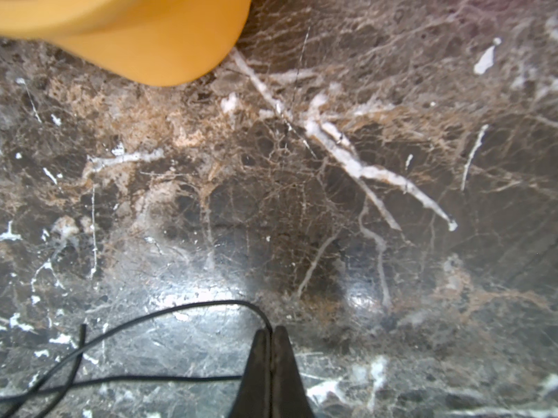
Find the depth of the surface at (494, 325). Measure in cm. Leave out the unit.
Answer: 11.1
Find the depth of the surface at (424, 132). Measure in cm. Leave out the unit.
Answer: 10.6
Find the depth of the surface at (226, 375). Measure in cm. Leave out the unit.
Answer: 12.3
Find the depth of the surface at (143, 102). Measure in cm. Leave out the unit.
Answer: 11.3
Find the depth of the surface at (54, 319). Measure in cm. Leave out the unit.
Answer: 12.8
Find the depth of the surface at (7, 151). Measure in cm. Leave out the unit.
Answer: 12.1
